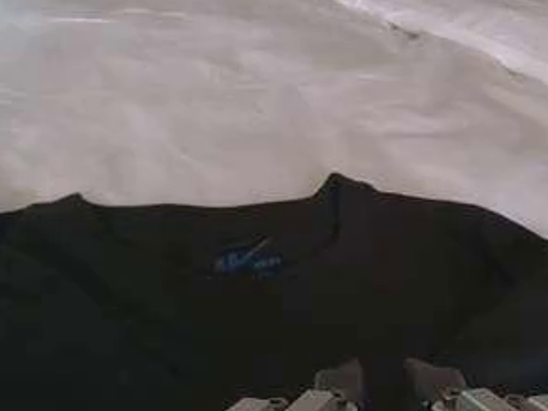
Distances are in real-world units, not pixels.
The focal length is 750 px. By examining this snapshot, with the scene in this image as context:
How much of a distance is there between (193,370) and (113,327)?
3.6 centimetres

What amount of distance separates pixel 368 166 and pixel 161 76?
253 mm

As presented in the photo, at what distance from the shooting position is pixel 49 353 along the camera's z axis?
27.3 cm

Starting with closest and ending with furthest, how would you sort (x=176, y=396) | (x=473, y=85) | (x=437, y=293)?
(x=176, y=396)
(x=437, y=293)
(x=473, y=85)

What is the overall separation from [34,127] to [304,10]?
0.841 meters

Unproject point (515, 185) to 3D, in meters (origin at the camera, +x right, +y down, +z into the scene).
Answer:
(0.199, -0.016, 0.597)

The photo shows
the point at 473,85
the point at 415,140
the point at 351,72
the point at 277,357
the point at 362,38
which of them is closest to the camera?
the point at 277,357

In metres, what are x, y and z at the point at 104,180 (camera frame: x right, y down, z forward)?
(-0.107, -0.016, 0.486)

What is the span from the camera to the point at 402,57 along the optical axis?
3.193 feet

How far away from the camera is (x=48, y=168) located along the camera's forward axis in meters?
0.490

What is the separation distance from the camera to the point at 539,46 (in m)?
1.054

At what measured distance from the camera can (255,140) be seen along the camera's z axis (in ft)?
1.950

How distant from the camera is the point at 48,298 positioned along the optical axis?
304 millimetres

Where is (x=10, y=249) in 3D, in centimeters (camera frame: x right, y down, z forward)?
(-11.5, 2.0, 33.9)

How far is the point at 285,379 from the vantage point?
321mm

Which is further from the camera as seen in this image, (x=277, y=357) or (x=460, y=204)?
(x=460, y=204)

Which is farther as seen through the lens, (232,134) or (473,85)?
(473,85)

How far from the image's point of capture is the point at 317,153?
0.586m

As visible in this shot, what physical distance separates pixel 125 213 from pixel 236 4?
90.0cm

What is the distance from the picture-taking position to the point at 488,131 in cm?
72.6

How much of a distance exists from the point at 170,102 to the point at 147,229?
0.845ft

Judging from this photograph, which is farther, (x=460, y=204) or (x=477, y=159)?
(x=477, y=159)

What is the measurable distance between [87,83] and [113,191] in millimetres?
233
